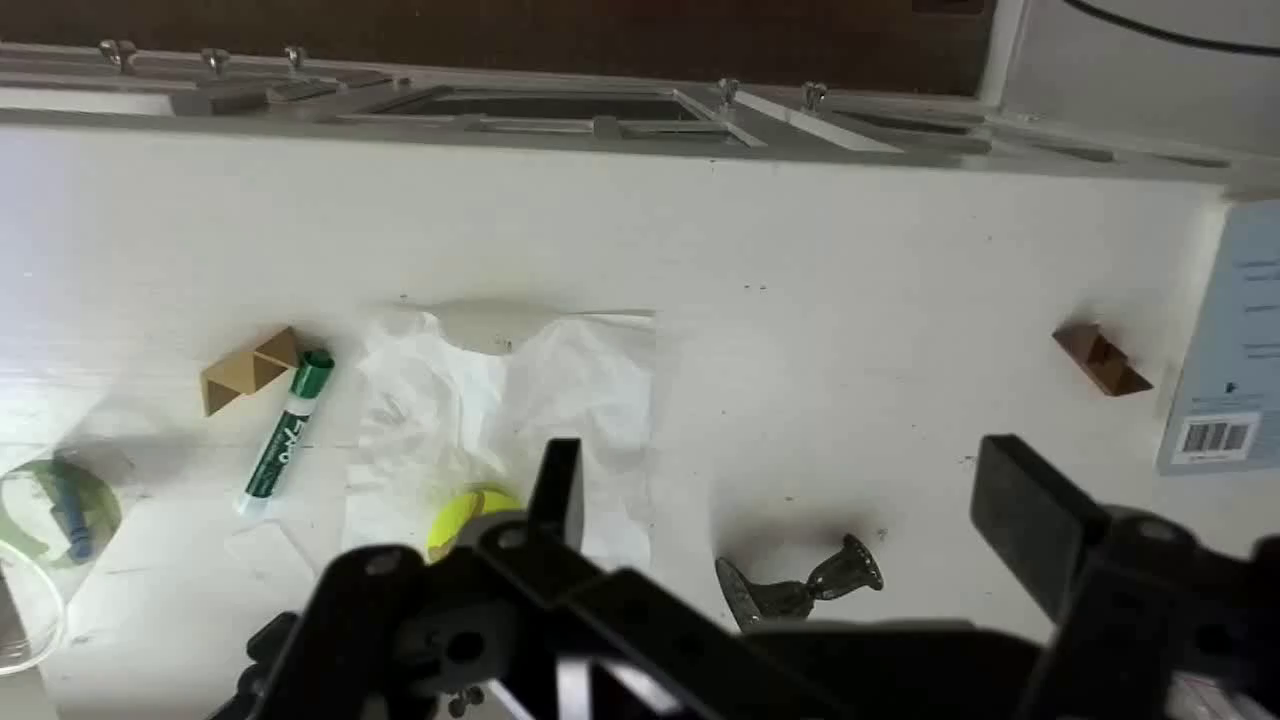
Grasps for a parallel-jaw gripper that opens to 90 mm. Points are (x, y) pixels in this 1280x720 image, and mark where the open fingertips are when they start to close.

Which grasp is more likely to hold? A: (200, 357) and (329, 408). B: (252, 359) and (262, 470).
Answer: A

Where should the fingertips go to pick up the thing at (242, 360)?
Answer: [[193, 389], [319, 442]]

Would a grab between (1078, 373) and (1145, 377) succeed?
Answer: No

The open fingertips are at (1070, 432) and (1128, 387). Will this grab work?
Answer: No

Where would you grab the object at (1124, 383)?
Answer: [[1070, 386], [1128, 337]]

